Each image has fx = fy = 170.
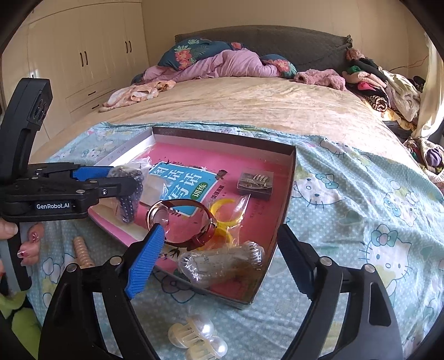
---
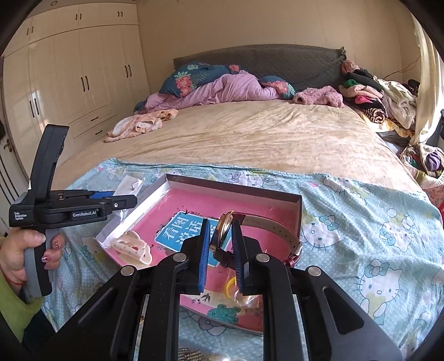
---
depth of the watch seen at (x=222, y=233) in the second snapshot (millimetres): 118
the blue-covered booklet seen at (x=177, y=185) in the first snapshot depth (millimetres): 237
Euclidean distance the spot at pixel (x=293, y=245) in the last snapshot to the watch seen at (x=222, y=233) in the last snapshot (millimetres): 60
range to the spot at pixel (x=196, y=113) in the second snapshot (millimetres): 1104
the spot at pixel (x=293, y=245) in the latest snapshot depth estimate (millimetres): 123
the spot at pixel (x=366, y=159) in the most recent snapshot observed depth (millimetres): 407
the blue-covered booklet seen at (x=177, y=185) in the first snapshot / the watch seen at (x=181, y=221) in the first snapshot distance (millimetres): 63
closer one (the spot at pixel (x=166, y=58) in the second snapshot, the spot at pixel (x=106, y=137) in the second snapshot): spot at pixel (x=106, y=137) in the second snapshot
